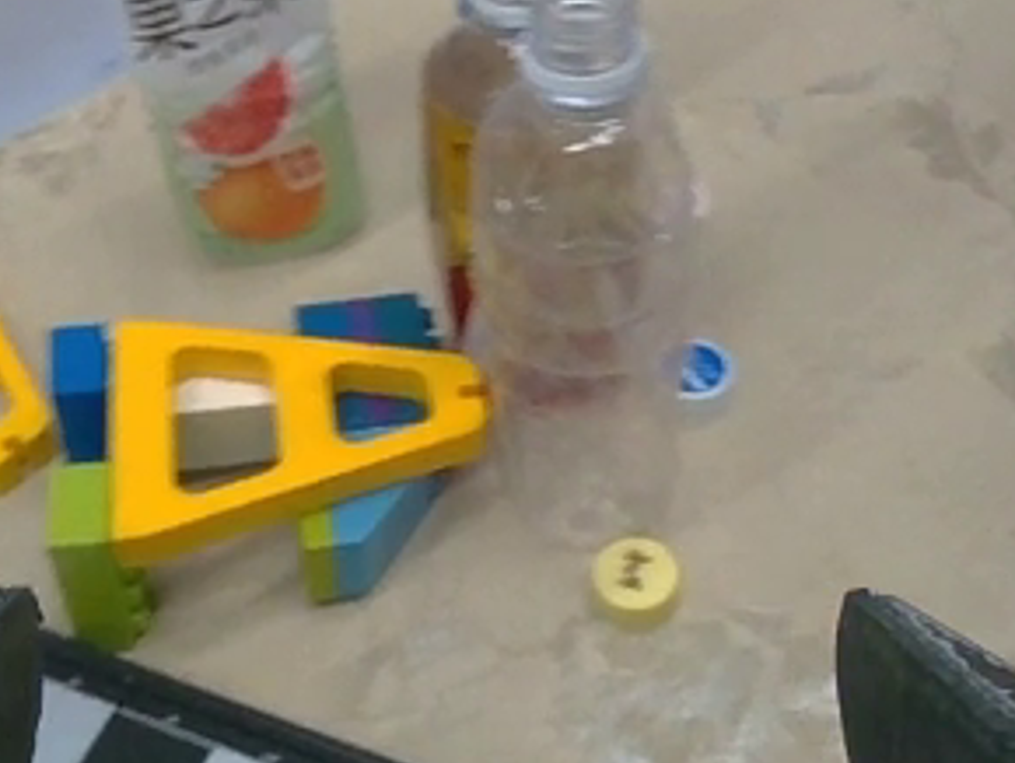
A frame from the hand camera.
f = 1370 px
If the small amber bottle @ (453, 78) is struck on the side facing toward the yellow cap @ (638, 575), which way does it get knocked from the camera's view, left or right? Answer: left
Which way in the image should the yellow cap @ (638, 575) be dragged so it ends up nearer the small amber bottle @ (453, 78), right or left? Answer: left
